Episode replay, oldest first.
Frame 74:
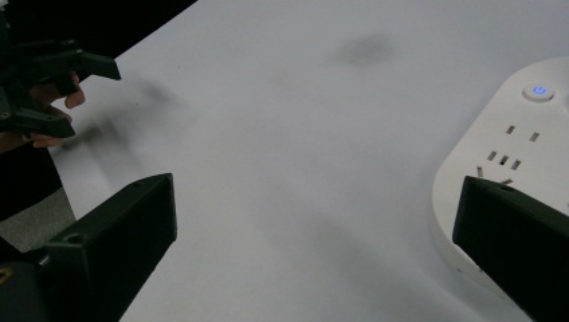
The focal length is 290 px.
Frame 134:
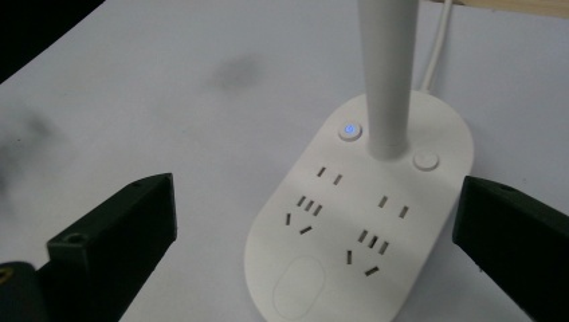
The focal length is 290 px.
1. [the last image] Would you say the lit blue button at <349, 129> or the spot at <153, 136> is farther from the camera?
spot at <153, 136>
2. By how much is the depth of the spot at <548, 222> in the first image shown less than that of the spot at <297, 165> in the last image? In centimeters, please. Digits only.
13.7
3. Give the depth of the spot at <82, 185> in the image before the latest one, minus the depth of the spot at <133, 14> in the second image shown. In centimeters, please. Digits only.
-12.8
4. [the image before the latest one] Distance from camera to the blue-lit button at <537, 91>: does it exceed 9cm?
yes
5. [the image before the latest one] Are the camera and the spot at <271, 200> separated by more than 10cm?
yes
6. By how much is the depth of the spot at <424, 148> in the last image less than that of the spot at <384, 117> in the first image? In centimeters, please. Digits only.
7.6
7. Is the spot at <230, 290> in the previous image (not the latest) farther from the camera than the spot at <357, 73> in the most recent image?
no
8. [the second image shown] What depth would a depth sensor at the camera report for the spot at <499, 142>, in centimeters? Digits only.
19.9
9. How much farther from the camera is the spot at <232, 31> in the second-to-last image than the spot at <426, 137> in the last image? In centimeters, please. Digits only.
26.2
